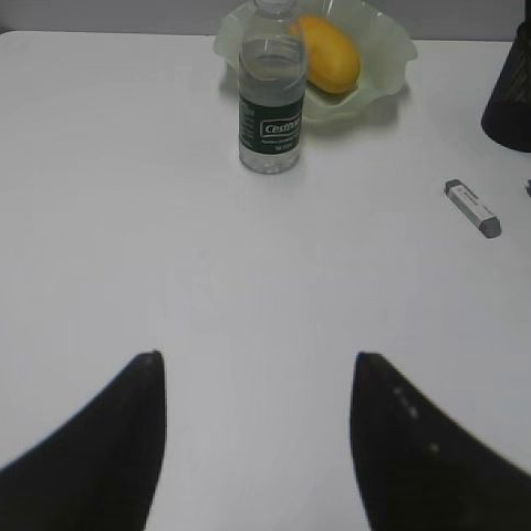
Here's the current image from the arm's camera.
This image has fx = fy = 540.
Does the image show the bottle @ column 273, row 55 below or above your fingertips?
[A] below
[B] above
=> [B]
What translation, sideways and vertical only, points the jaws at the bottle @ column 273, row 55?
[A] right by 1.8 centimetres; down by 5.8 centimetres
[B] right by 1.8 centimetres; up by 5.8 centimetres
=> [B]
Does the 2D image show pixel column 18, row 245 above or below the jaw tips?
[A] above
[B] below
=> [A]
